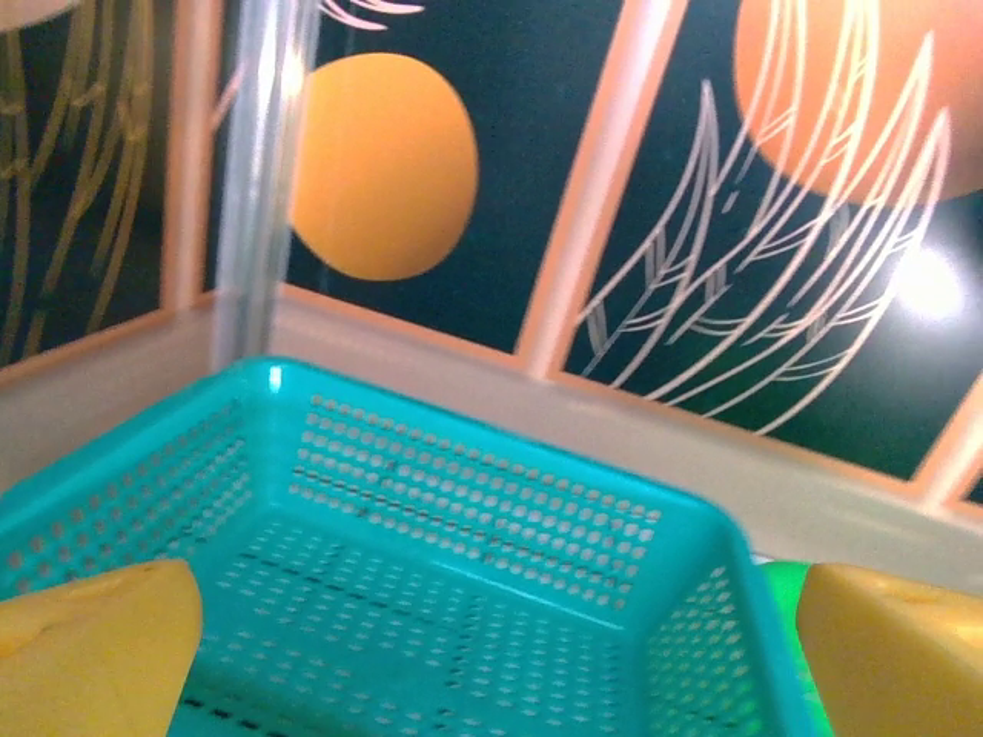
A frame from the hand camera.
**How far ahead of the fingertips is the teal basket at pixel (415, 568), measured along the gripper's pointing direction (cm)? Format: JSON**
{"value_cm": 24.6}

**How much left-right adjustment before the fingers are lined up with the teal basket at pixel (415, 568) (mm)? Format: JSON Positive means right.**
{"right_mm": -53}

